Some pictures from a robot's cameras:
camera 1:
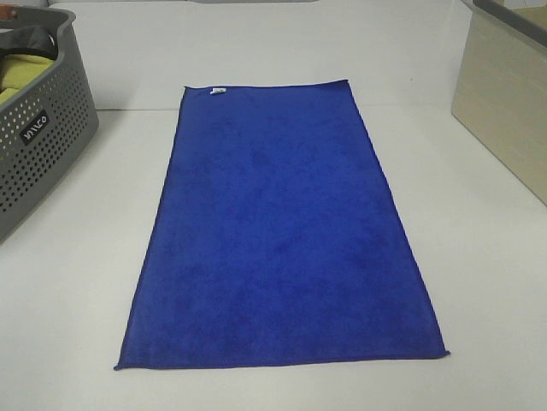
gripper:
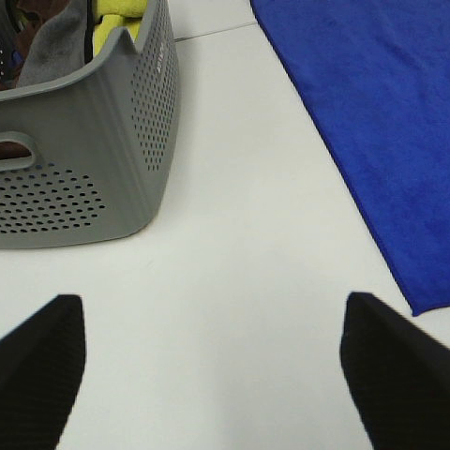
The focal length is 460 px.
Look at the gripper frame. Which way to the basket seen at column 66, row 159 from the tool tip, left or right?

left

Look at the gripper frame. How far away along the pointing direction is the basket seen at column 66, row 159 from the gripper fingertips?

25.7 cm

